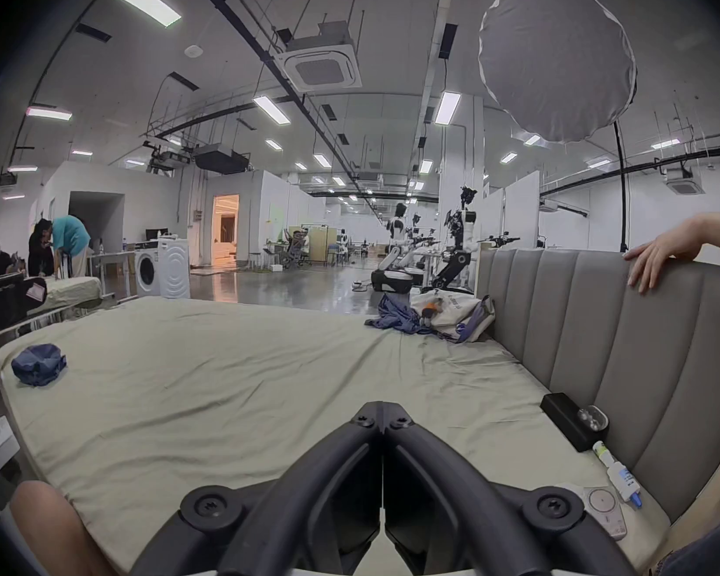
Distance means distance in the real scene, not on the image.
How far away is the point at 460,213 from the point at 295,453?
2.603 meters

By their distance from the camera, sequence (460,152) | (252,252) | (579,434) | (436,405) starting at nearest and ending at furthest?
(579,434)
(436,405)
(460,152)
(252,252)

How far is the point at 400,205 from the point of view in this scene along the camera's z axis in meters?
4.261

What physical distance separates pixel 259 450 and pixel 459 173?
664.7cm

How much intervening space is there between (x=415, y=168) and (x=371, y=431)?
8343mm

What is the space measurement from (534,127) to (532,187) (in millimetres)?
1728

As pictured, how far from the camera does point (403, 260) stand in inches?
174.47

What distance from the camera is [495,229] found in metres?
3.249

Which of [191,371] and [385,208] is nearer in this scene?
[191,371]

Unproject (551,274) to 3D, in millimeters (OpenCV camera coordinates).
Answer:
(490, -42, 514)

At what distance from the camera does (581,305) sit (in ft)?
1.287

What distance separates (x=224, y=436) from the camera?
328mm

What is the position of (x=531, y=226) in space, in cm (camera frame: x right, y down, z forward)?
(181.1, -69.3, 218.5)

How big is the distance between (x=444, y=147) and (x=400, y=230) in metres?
3.401

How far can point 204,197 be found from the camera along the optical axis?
6956mm

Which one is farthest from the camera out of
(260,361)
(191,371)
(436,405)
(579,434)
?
(260,361)

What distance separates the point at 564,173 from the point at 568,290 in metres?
8.863

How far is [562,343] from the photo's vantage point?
440 millimetres

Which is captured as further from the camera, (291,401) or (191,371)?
(191,371)

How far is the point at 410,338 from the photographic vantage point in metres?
0.847

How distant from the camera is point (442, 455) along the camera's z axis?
0.064 metres

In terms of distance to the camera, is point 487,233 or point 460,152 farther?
point 460,152

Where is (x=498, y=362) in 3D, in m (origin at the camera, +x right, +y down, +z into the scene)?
(0.406, 0.217, 0.634)
